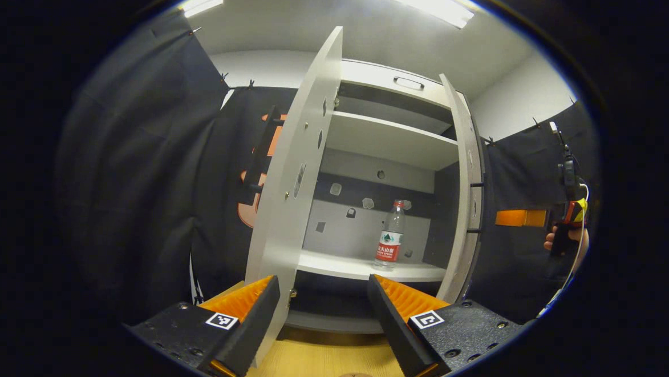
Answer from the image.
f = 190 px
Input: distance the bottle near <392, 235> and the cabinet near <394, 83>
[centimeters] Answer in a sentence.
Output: It's about 54.2 centimetres.
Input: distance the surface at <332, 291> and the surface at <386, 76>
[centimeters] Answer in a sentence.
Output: It's about 95.0 centimetres.
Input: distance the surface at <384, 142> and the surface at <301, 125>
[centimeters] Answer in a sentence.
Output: It's about 48.0 centimetres.
